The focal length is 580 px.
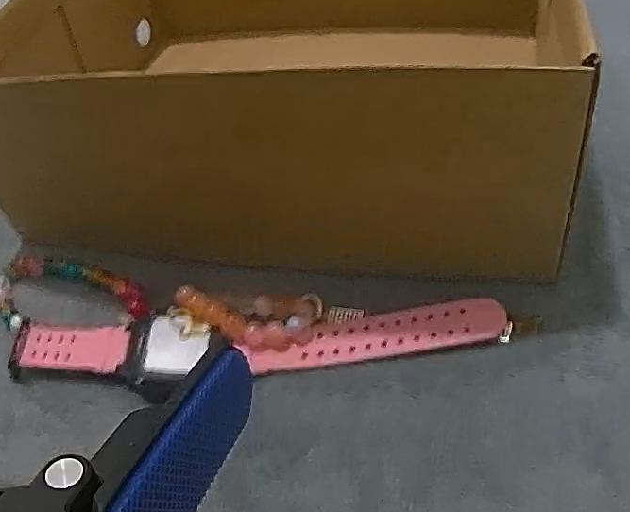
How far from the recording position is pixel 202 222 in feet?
0.824

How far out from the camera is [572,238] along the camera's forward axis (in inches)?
9.62

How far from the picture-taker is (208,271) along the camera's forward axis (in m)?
0.275

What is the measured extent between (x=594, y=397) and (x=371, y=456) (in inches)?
3.39

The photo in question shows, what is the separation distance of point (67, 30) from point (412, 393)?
0.298m

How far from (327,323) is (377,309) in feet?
0.073

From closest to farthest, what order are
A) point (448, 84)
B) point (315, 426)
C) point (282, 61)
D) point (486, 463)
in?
point (448, 84) → point (486, 463) → point (315, 426) → point (282, 61)

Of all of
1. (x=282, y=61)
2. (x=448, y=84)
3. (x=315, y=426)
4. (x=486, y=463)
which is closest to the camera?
(x=448, y=84)

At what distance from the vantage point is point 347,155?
0.197 metres

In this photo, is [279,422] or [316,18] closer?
[279,422]

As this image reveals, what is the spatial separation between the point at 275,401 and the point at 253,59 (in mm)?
251

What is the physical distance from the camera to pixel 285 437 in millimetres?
216

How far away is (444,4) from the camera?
35.7 centimetres

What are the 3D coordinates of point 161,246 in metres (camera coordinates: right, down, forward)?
(-0.076, -0.003, 0.276)

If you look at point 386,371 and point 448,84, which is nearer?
point 448,84

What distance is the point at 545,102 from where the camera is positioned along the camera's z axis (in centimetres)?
16.0

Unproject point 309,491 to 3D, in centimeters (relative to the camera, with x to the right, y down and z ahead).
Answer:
(-0.6, 8.6, 20.1)

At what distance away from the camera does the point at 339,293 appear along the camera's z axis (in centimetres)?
25.3

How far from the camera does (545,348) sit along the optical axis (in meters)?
0.212

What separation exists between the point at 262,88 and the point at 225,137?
0.097ft

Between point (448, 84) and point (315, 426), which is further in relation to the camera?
point (315, 426)

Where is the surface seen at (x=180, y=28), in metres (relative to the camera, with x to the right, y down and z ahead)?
(-0.114, -0.171, 0.427)

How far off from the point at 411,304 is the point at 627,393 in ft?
0.314
